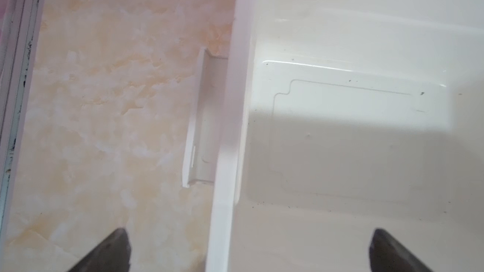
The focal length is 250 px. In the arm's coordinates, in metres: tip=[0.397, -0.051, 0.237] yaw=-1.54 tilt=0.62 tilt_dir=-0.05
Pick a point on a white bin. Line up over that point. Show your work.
White bin: at (418, 106)
Spot straight below the gripper: (239, 206)
Offset right in the picture ≈ 0.251 m
Offset up in the picture ≈ 0.079 m
Picture right, in the arm's axes = (cos(yaw), sin(yaw)) = (cos(-1.54), sin(-1.54)) = (0.031, -1.000)
Picture up, in the arm's axes = (-sin(yaw), cos(yaw)) = (1.000, 0.031)
Move = offset right · picture right + offset up · picture up = 0.251 · (0.031, -1.000) + 0.079 · (1.000, 0.031) = (0.087, -0.249) m
New position = tip + move = (0.397, -0.051) + (0.087, -0.249) = (0.484, -0.300) m
Length of the move = √(0.087² + (-0.249)²) = 0.264 m
Lined up before moving (within 0.02 m)? 0.264 ≥ 0.02, so no
